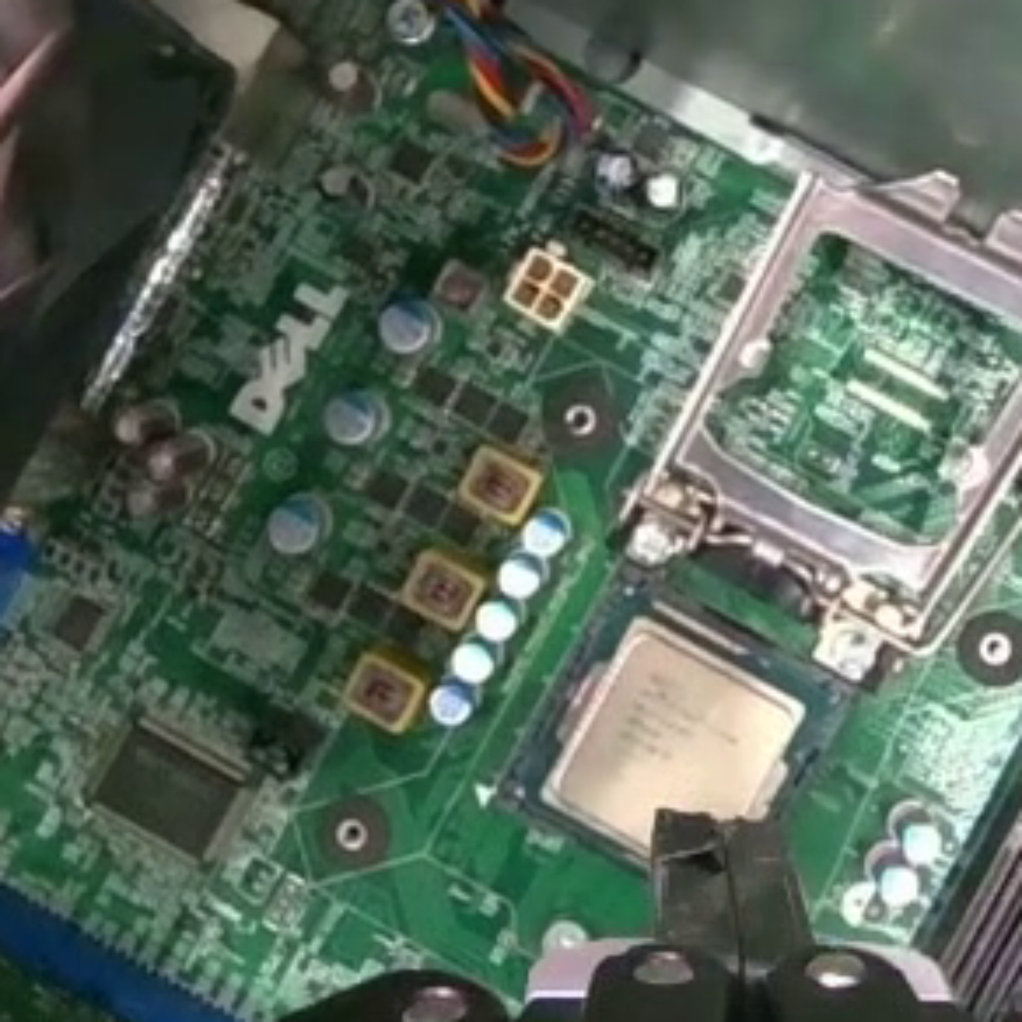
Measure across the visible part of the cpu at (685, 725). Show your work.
Actual span ≈ 3.6 cm
Endpoints: (624, 850), (727, 643)
Span in pixels = sqrt((727 - 624)^2 + (850 - 643)^2) = 231 px
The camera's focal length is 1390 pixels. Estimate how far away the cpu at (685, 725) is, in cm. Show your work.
Depth = focal length * actual span / span in pixels = 1390 * 3.6 / 231 = 21.7 cm
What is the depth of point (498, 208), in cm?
22.4
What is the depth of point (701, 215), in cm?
22.3
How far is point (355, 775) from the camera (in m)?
0.22
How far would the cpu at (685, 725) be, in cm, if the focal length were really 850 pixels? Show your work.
Depth = focal length * actual span / span in pixels = 850 * 3.6 / 231 = 13.2 cm
